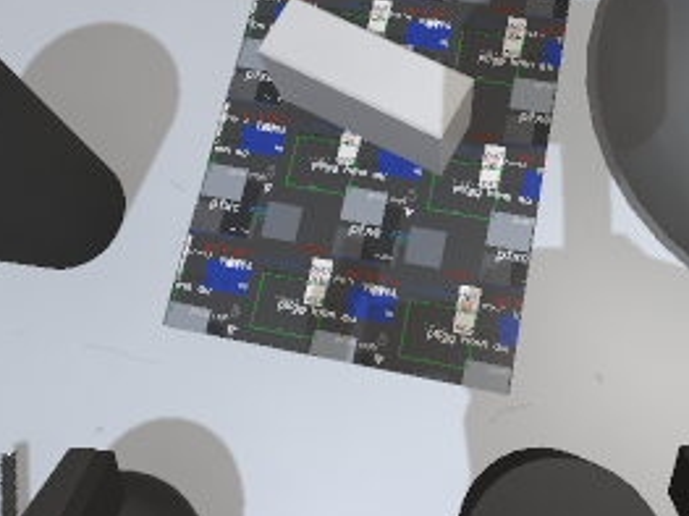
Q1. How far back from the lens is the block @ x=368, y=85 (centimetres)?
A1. 19.7cm

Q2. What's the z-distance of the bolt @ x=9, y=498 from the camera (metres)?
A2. 0.229m

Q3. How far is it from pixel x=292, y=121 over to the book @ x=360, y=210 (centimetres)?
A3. 4.3cm

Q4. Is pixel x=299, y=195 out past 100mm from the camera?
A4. yes

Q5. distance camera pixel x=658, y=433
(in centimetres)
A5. 20.7cm

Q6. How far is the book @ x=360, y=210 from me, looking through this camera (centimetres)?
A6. 22.6cm

